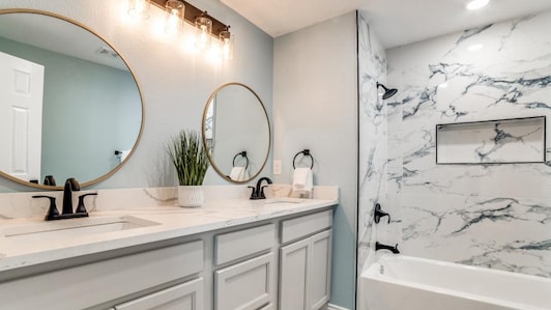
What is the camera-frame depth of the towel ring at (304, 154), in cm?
228.5
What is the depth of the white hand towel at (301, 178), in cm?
218.2
